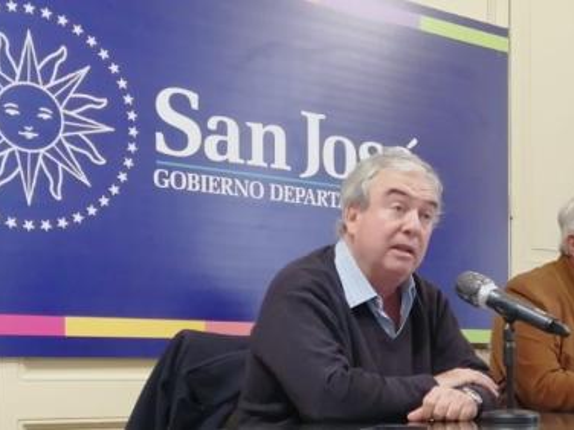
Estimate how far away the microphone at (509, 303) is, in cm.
201.2
